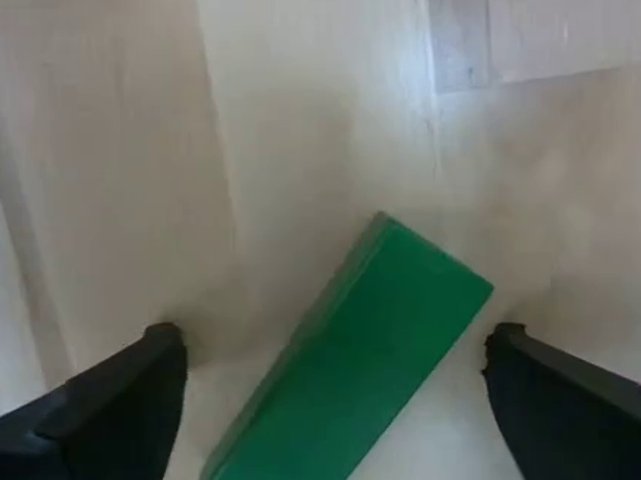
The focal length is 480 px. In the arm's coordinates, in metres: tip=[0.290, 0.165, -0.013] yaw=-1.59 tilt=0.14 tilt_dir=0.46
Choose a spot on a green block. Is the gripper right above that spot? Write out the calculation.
Green block: pixel (344, 371)
Where the gripper would land: (338, 344)
Error right in the image ≈ 0.000 m
Error up in the image ≈ 0.002 m
Image right, in the arm's axes = (cos(yaw), sin(yaw)) = (cos(-1.59), sin(-1.59)) = (-0.019, -1.000)
Image up, in the arm's axes = (-sin(yaw), cos(yaw)) = (1.000, -0.019)
Move = error right * image right + error up * image up = 0.000 * (-0.019, -1.000) + 0.002 * (1.000, -0.019) = (0.002, 0.000) m
Target = tip + move = (0.290, 0.165) + (0.002, 0.000) = (0.292, 0.165) m
Length of the move = sqrt(0.002^2 + 0.000^2) = 0.002 m
Lined up (within 0.02 m)? 0.002 < 0.02, so yes
